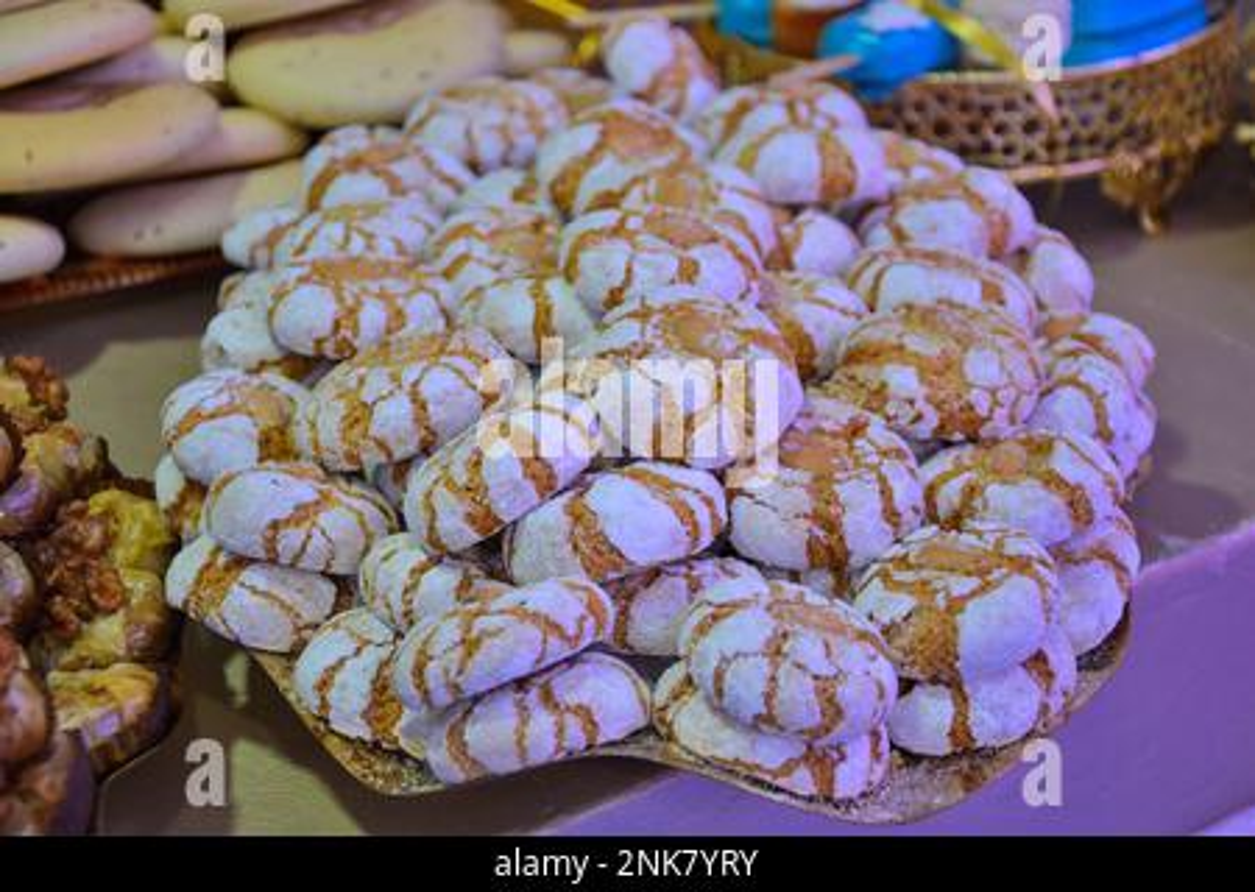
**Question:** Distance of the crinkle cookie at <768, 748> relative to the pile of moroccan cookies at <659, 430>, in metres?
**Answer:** Approximately 0.083 metres

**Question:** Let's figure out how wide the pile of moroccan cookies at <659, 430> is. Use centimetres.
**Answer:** Approximately 24.0 centimetres

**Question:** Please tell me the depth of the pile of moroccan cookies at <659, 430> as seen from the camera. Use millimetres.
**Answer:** Approximately 574 millimetres

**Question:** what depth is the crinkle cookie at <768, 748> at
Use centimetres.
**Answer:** Approximately 53.9 centimetres

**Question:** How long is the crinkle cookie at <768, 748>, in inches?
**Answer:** Approximately 2.1 inches

